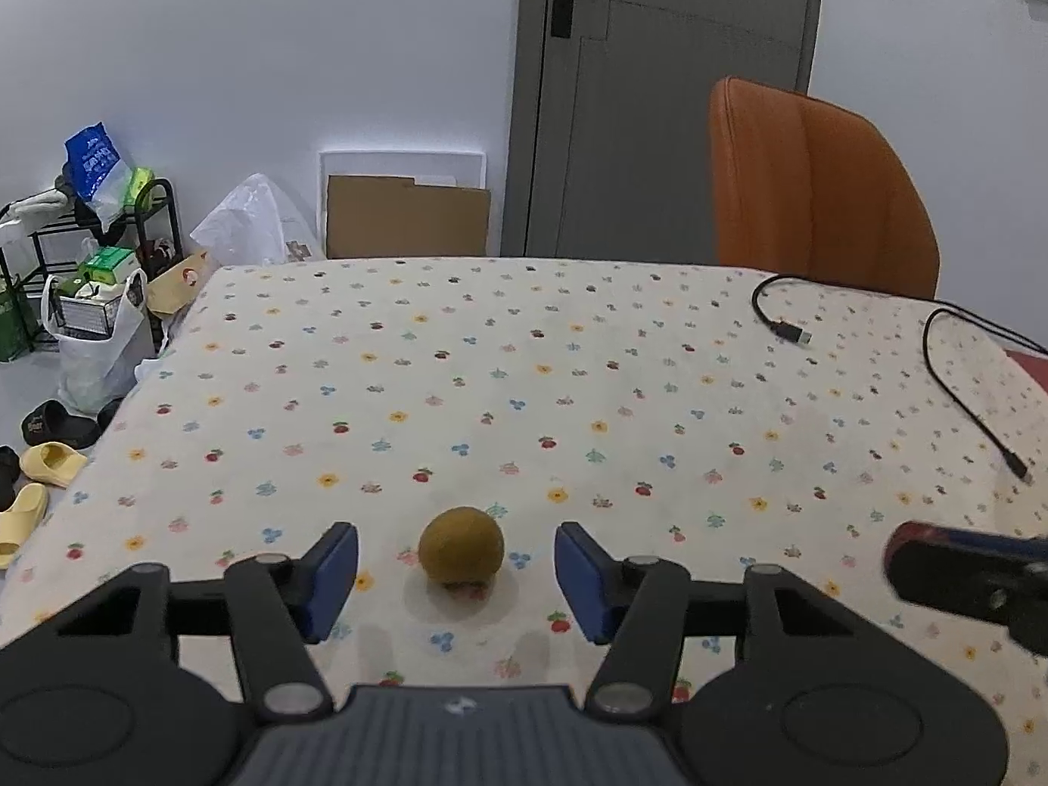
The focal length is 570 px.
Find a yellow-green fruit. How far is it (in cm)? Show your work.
Pixel: (463, 542)
Edge pixels: (418, 545), (503, 545)
Apparent size = 503 − 418 = 85 px
Actual size ≈ 2.7 cm
Depth = focal length × actual size ÷ apparent size = 570 × 2.7 ÷ 85 = 18.1 cm
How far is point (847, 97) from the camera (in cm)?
109.7
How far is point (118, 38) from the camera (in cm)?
115.6
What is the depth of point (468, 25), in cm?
123.8
